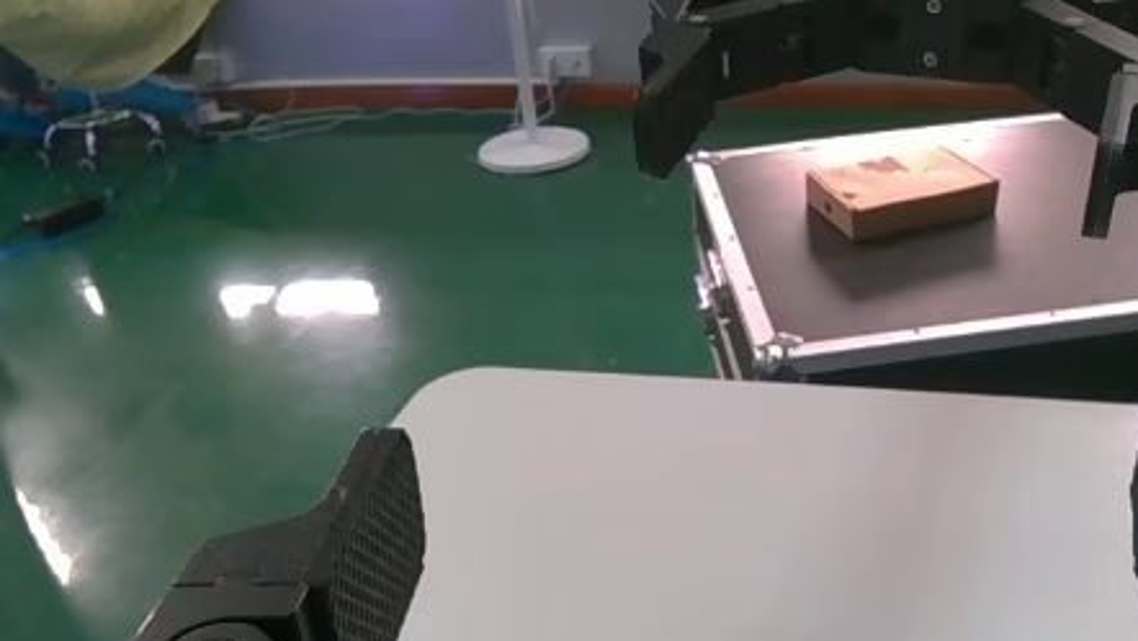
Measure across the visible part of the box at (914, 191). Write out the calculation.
Real size ≈ 26.9 cm
Endpoints: (813, 208), (996, 178)
Apparent size = √((996 − 813)² + (208 − 178)²) = 185 px
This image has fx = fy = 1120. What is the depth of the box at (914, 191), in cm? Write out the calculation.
Depth = focal length × real size ÷ apparent size = 1120 × 26.9 ÷ 185 = 162.9 cm
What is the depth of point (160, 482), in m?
2.153
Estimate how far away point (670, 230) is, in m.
3.157
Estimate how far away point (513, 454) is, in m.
0.782
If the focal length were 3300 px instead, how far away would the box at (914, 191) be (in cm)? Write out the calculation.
Depth = focal length × real size ÷ apparent size = 3300 × 26.9 ÷ 185 = 479.8 cm
